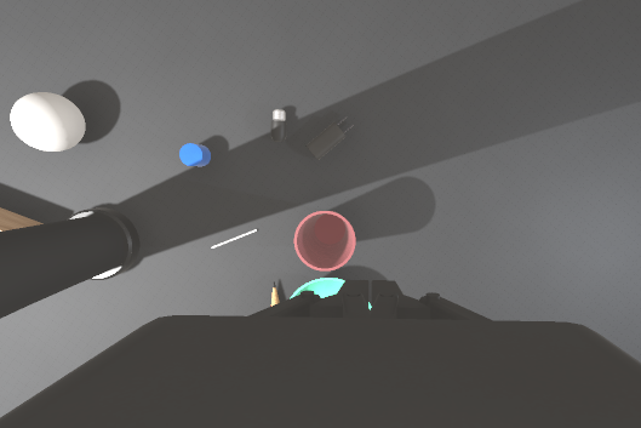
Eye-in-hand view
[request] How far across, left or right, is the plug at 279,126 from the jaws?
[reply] 0.112 m to the left
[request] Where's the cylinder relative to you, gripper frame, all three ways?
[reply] 0.211 m to the left, 0.078 m up, 0.312 m forward
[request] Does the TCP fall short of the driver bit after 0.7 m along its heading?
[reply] No
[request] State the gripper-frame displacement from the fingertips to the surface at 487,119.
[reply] 0.149 m to the right, 0.125 m up, 0.357 m forward
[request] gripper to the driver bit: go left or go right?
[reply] Left
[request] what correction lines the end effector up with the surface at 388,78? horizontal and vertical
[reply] 0.021 m to the right, 0.175 m up
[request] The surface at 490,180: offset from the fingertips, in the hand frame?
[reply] 0.155 m to the right, 0.048 m up, 0.358 m forward
